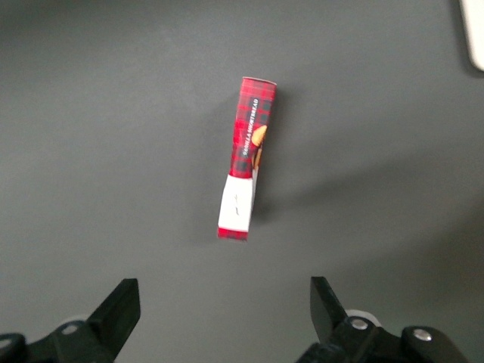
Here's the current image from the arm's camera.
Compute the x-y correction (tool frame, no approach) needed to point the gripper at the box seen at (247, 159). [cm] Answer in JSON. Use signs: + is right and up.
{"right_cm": 1.8, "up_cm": 5.1}

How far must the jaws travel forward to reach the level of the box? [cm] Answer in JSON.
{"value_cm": 20.3}

